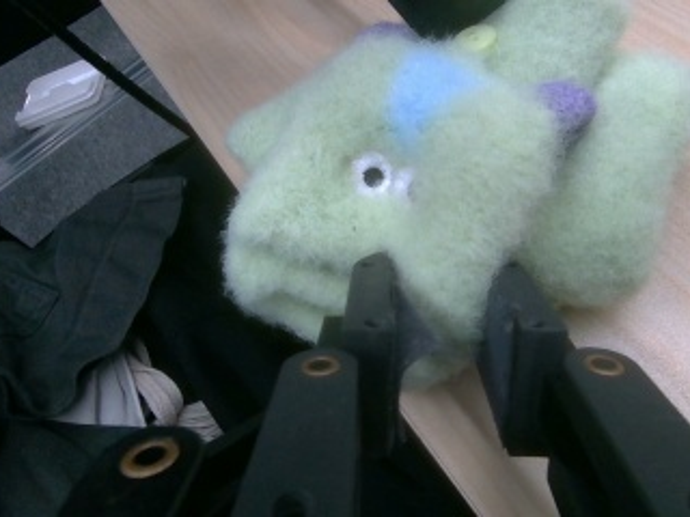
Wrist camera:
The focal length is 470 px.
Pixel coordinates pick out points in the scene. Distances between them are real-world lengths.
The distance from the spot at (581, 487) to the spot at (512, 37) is 3.8 in.
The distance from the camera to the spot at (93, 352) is 9.1 in.
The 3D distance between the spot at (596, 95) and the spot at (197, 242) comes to 8.0 in.
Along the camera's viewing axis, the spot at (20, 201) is 45.0 in out.
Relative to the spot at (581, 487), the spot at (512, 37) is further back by 1.9 in.
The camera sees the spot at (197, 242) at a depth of 9.9 in.
